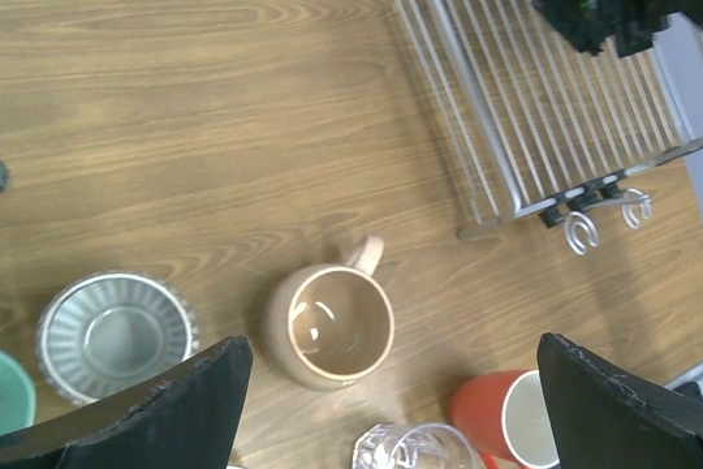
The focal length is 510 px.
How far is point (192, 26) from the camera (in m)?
0.455
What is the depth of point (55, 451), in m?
0.067
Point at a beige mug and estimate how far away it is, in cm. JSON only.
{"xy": [330, 327], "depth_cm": 45.5}
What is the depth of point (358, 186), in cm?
50.3
